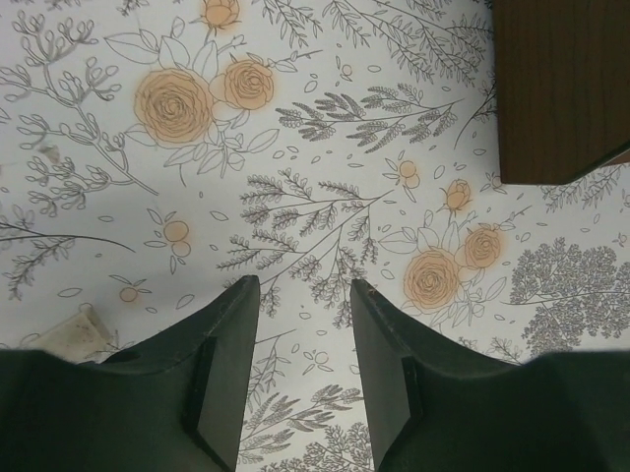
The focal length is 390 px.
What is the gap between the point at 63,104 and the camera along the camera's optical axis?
0.189m

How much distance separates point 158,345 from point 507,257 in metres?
0.240

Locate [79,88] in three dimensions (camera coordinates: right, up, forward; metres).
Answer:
(-0.113, 0.075, 0.190)

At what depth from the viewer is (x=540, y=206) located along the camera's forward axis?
0.843 ft

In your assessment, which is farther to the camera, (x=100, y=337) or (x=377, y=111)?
(x=377, y=111)

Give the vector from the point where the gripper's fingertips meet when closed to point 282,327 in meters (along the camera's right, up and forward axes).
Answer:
(-0.013, -0.034, 0.078)

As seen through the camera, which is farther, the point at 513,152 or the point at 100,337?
the point at 513,152

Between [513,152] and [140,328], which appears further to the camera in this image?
[513,152]

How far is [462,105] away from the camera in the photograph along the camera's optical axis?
23.6 centimetres

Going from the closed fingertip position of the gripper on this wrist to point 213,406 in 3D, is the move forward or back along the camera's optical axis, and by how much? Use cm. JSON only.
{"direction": "back", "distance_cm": 6.9}

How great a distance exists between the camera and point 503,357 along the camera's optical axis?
26.4 centimetres

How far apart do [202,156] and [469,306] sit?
19.1cm

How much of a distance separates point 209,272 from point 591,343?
0.910 ft

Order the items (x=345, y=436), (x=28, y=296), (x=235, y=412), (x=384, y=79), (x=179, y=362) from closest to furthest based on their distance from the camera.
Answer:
(x=179, y=362) < (x=235, y=412) < (x=28, y=296) < (x=384, y=79) < (x=345, y=436)

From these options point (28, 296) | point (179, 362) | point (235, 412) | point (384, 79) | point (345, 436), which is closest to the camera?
point (179, 362)

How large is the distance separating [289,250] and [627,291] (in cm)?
25.6

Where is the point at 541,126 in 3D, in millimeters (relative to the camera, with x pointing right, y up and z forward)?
(128, 62, 208)

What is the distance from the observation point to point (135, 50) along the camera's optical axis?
193 millimetres

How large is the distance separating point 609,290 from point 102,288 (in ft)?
1.108

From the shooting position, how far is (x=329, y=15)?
212 mm

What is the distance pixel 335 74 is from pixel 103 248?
157mm

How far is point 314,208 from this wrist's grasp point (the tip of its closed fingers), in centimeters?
8.2

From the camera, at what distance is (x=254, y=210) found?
0.708 feet

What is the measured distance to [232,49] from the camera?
203mm

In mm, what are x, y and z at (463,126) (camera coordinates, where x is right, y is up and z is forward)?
(96, 70, 238)

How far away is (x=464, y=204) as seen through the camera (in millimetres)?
244

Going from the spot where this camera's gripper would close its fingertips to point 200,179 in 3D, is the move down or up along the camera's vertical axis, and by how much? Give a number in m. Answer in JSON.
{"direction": "up", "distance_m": 0.050}
